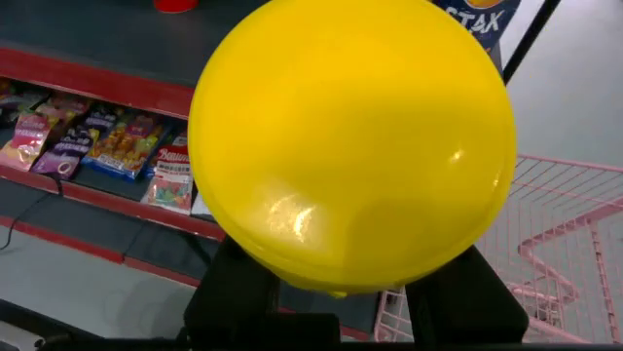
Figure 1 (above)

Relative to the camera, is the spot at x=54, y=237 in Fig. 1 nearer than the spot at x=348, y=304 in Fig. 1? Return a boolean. false
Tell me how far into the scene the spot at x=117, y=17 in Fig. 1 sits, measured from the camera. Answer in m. 0.48 meters
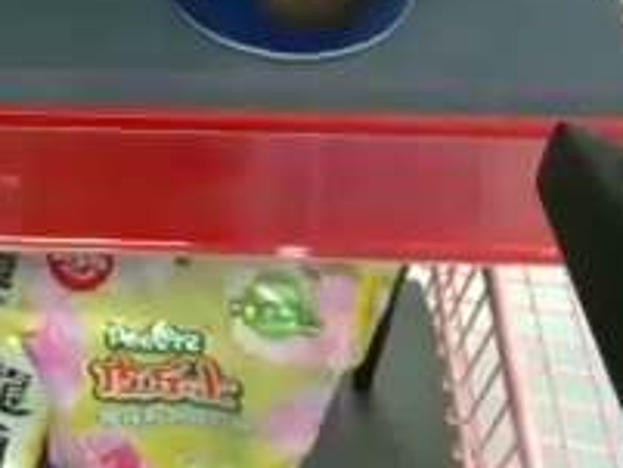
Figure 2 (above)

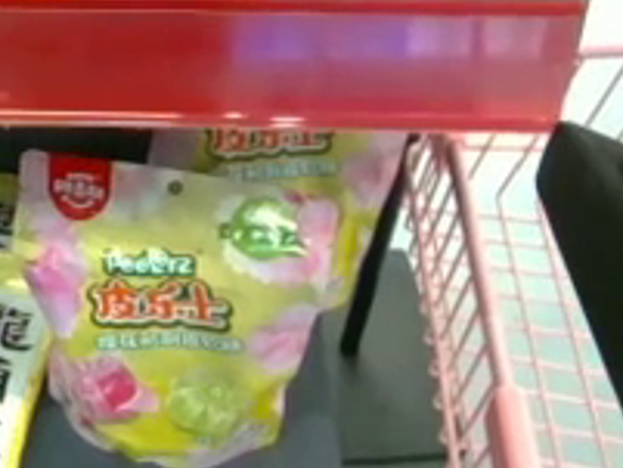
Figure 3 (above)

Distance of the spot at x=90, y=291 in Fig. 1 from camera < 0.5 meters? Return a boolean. false
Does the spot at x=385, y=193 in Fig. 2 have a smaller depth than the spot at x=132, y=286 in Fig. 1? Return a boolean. true
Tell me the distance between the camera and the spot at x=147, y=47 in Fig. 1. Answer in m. 0.43 meters
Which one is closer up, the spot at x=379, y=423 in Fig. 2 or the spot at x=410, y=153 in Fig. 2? the spot at x=410, y=153 in Fig. 2
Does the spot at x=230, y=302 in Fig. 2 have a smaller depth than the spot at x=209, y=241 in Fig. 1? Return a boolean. true
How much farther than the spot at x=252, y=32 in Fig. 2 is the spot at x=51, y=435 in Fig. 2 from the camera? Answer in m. 0.33 meters
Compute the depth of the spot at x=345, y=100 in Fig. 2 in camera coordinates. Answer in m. 0.26 meters
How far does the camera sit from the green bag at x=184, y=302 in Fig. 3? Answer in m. 0.55 meters
